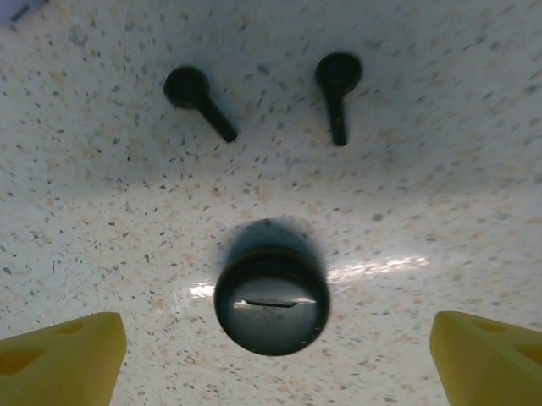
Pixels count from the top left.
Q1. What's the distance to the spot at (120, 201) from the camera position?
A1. Roughly 14.5 cm.

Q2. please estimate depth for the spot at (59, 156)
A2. The depth is 14.1 cm.

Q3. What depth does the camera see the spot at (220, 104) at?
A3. The camera is 12.9 cm from the spot at (220, 104).

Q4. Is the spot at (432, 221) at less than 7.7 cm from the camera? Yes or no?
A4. no

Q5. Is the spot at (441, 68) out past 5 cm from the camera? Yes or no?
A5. yes

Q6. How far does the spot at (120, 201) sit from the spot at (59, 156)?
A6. ~3.2 cm

